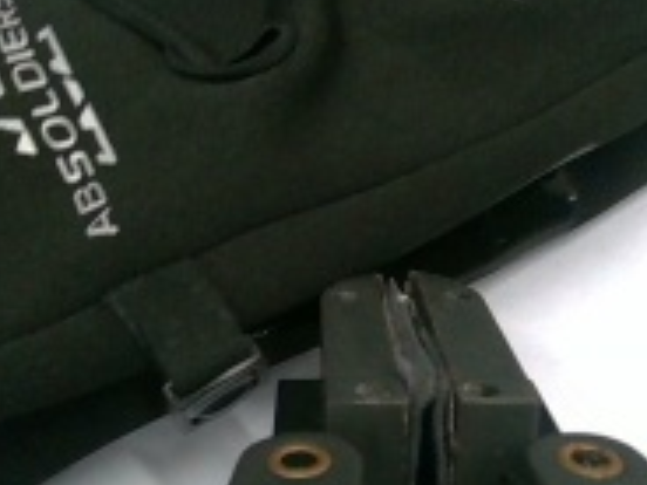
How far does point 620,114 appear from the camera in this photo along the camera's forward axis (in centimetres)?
10.4

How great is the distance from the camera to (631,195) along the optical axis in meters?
0.139

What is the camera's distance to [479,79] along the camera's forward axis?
103 millimetres

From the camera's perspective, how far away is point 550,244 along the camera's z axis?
135mm

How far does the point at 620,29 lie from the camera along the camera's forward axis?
0.354 feet

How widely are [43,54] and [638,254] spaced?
10.0 centimetres

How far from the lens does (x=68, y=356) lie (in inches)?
3.44

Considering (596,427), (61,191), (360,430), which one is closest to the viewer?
(360,430)

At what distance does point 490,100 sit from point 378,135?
0.052ft

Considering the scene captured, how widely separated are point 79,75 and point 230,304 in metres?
0.038

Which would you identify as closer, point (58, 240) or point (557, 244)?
point (58, 240)

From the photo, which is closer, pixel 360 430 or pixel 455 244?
pixel 360 430

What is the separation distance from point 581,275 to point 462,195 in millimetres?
45

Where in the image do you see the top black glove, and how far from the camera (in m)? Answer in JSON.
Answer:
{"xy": [202, 100], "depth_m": 0.100}

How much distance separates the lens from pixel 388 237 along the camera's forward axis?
0.095 meters

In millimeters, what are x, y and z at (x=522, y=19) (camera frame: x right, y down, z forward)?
(28, -31, 108)

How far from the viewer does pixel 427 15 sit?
110 millimetres

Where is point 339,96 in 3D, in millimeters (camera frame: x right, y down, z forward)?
(2, -19, 102)
